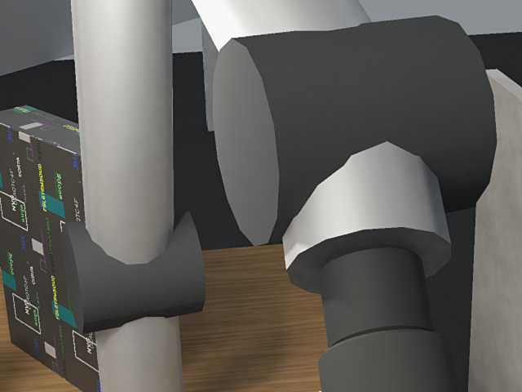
How far does pixel (163, 350) lie from the point of view of this shot? A rough figure will do.
Answer:
About 90 centimeters from the camera.
How far does pixel (392, 89) lie from the point of view of this shot? A rough figure will do.
Answer:
About 45 centimeters from the camera.
How far does pixel (373, 369) lie from the point of view of this shot? A rough figure will do.
Answer:
About 41 centimeters from the camera.
How far does pixel (44, 12) lie from the point of view of this shot? A rough figure will do.
Answer:
About 541 centimeters from the camera.
How far does pixel (236, 256) lie from the point of view of this shot? A rough figure will do.
Answer:
About 137 centimeters from the camera.
How far does pixel (24, 217) lie from the point of view of this shot? A rough figure will do.
Answer:
About 106 centimeters from the camera.
Roughly how far is pixel (236, 256) from pixel (195, 363) in the actual scene? A rough figure will do.
Answer:
The distance is about 28 centimeters.
